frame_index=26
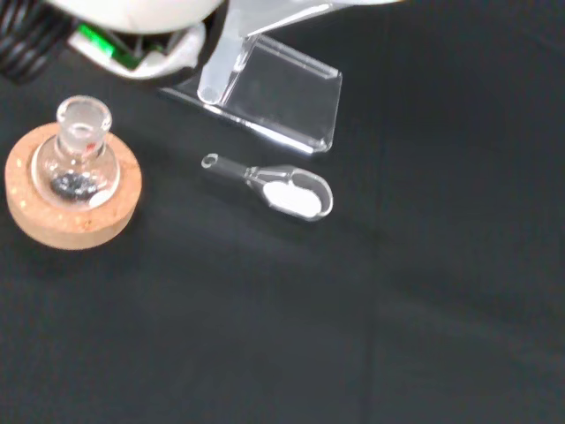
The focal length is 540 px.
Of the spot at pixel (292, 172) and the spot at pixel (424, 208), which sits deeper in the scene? spot at pixel (424, 208)
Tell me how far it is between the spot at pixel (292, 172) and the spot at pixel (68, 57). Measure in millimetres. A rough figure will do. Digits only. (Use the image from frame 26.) 187
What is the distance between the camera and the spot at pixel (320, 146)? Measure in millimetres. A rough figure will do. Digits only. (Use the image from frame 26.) 466
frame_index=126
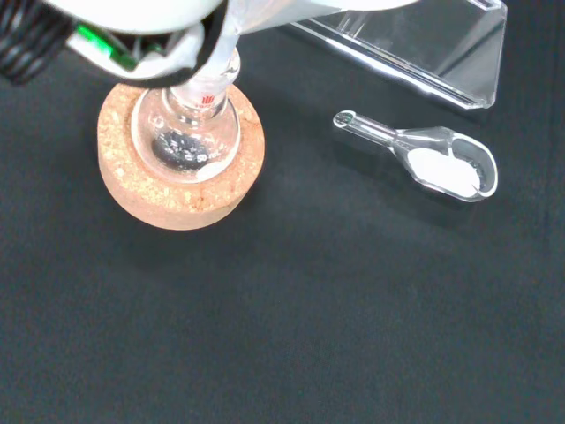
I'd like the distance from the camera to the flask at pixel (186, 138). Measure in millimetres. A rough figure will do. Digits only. 244
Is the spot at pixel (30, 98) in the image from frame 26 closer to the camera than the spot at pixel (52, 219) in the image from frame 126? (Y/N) N.
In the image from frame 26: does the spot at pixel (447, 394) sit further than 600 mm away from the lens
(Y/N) N.
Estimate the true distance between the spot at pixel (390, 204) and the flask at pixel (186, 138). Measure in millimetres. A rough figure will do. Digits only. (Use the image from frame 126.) 133
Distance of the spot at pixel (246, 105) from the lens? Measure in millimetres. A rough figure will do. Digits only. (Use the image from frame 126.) 273
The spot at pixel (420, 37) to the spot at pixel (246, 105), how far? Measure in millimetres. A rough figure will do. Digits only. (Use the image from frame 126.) 156
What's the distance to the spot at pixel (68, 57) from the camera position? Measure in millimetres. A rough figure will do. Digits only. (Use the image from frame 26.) 404
